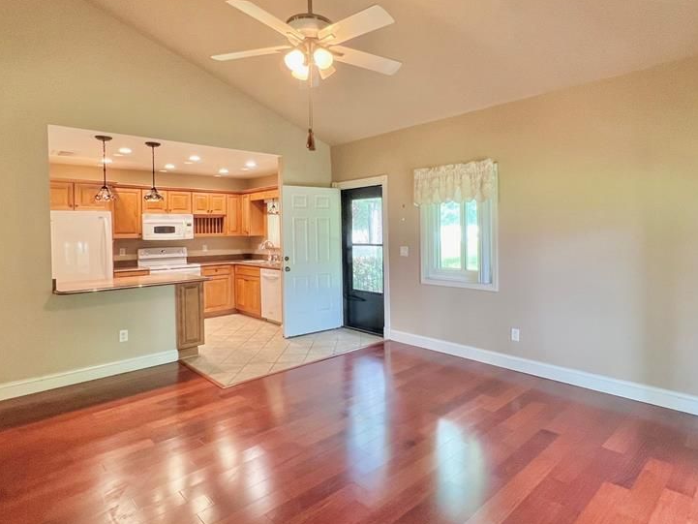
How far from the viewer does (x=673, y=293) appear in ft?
10.1

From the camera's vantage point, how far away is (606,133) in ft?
11.1

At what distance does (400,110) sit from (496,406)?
3216 mm

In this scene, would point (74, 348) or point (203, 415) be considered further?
point (74, 348)

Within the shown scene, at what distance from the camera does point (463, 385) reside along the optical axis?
3719mm

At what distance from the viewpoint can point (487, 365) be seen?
4261 millimetres

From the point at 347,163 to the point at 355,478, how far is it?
4354 millimetres

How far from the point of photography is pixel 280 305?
6.54m

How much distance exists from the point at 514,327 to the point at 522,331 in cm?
9

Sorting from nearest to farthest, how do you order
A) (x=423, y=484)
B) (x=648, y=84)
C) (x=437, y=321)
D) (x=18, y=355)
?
(x=423, y=484), (x=648, y=84), (x=18, y=355), (x=437, y=321)

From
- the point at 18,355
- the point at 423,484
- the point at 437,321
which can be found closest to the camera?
the point at 423,484

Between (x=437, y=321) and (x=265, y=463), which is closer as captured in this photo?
(x=265, y=463)

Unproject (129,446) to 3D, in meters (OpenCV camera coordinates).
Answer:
(-1.45, 1.23, 2.82)

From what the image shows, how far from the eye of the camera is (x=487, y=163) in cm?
415

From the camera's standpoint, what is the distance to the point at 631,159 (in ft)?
10.7

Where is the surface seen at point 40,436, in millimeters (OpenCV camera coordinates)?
(-2160, 1227, 3005)

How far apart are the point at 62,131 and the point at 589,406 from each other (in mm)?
5235

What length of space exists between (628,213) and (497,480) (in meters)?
2.42

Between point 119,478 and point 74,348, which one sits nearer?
point 119,478

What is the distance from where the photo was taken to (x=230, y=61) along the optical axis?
174 inches

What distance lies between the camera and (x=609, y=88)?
3355mm

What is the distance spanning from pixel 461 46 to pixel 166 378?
13.3 feet

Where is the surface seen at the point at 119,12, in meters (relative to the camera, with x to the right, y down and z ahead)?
(-2.12, -2.32, 3.99)
